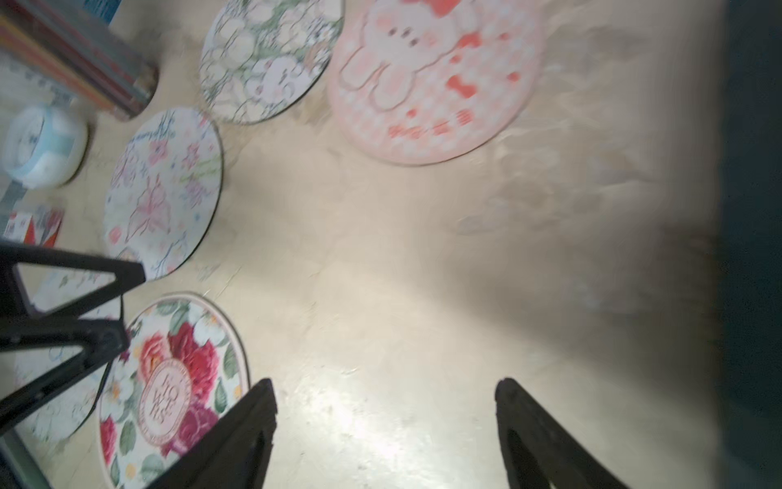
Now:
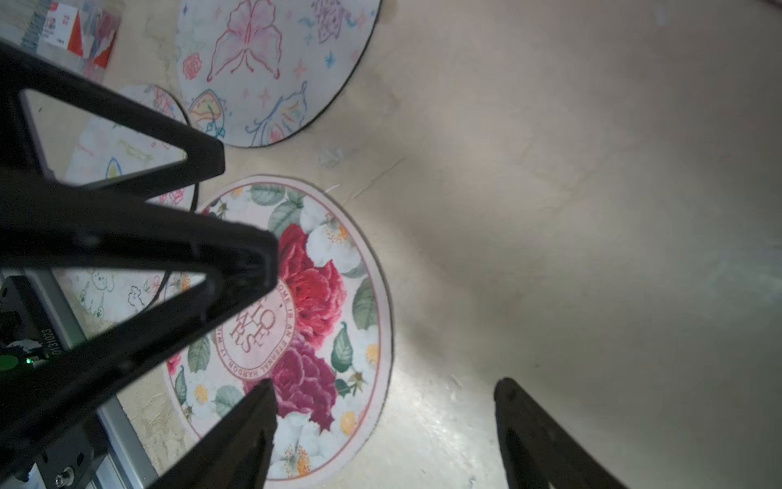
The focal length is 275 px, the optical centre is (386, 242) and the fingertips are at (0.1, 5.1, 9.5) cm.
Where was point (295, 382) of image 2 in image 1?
[194, 432]
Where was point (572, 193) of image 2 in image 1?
[324, 263]
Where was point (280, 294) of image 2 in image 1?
[180, 372]
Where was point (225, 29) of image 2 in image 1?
[135, 208]
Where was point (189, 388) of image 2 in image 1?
[121, 469]
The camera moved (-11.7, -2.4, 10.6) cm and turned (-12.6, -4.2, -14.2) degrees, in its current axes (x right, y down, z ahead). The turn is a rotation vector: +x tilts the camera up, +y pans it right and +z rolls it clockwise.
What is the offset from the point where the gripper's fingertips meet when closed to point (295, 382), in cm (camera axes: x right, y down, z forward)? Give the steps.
In image 1: (194, 432)
Lens distortion: small
Corrected for the turn = (194, 432) rotated by (12.6, 4.2, 14.2) degrees = (211, 306)
Parallax in x = 211 − 295 = -84 px
Pixels from centre = 211 − 386 = -175 px
Depth = (focal length × move right − pixels from centre × move ahead) ÷ parallax = (275 × (-11.7) − (-175) × 10.6) ÷ (-84) = (-3217.5 − (-1855)) ÷ (-84) = -1362.5 ÷ (-84) = 16.2 cm
Right of the camera ≈ -5.3 cm
Down from the camera ≈ 7.7 cm
Offset = (right, down, depth) − fingertips = (-5.3, 7.7, 16.2) − (0.1, 5.1, 9.5) = (-5.4, 2.6, 6.7) cm
Would the fingertips close on that exact spot? no
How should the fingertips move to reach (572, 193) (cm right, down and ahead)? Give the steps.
In image 1: (324, 263)
Lens distortion: small
Corrected for the turn = (324, 263) rotated by (12.6, 4.2, 14.2) degrees = (348, 189)
Parallax in x = 348 − 572 = -224 px
Pixels from centre = 348 − 386 = -38 px
Depth = (focal length × move right − pixels from centre × move ahead) ÷ parallax = (275 × (-11.7) − (-38) × 10.6) ÷ (-224) = (-3217.5 − (-402.8)) ÷ (-224) = -2814.7 ÷ (-224) = 12.6 cm
Right of the camera ≈ 8.6 cm
Down from the camera ≈ -2.1 cm
Offset = (right, down, depth) − fingertips = (8.6, -2.1, 12.6) − (0.1, 5.1, 9.5) = (8.5, -7.2, 3.1) cm
Would the fingertips close on that exact spot? no
